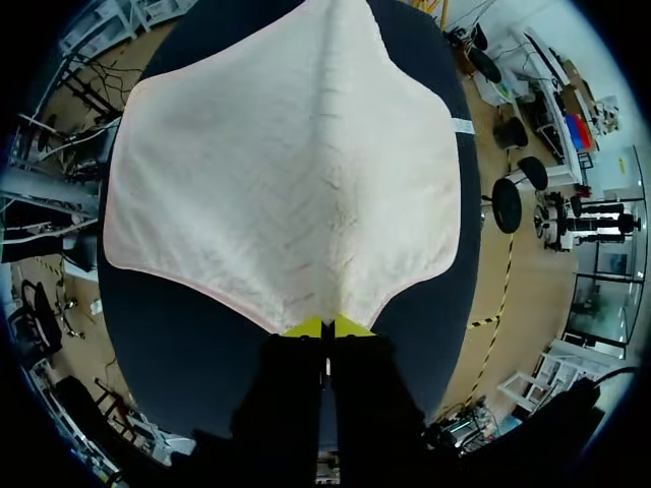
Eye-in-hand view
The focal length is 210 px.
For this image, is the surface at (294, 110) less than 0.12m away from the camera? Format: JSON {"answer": false}
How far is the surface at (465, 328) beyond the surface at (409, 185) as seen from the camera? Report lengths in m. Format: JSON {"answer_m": 0.073}
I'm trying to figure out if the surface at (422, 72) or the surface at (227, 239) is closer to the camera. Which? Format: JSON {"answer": "surface at (227, 239)"}
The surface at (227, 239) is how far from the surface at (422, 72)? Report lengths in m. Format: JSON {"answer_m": 0.458}
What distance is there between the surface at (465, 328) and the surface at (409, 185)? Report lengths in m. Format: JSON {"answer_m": 0.302}
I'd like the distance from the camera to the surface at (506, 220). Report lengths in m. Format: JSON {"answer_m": 0.835}
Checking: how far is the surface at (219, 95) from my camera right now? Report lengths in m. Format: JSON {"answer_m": 0.192}
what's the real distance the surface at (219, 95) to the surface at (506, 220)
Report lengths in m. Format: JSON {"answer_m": 1.233}
